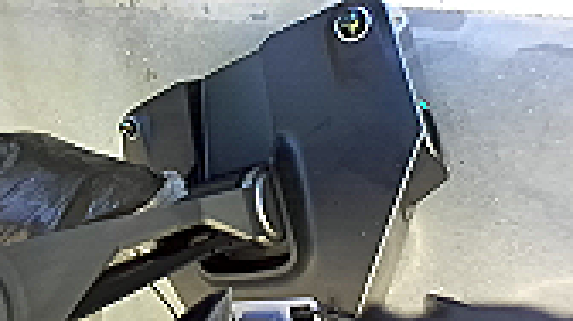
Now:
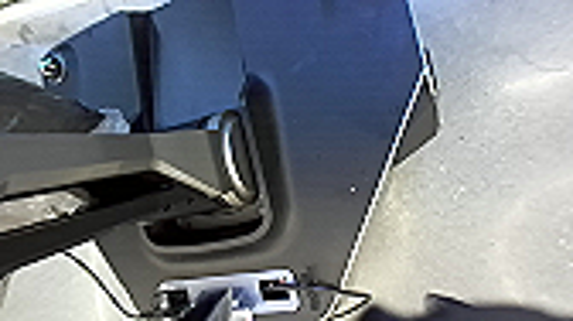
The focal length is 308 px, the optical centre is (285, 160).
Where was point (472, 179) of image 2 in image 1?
[454, 287]
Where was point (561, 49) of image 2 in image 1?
out of view
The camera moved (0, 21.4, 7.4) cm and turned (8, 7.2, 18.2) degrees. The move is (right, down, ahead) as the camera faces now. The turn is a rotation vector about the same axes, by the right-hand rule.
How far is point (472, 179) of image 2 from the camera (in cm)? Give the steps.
Match in image 1: (454, 287)
Lens distortion: small
Without the rotation = (454, 287) rotated by (-8, -7.2, -18.2) degrees = (451, 275)
Parallax in y = 275 - 179 = 96 px
Pixels from centre = 275 - 160 = 115 px
Depth = (focal length * move down - pixels from centre * move ahead) / parallax = (308 * 21.4 - 115 * 7.4) / 96 = (6591.2 - 851) / 96 = 5740.2 / 96 = 59.8 cm
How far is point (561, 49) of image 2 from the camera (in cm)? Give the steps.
Match in image 1: out of view, so can't triangulate
Estimated depth: about 55.1 cm
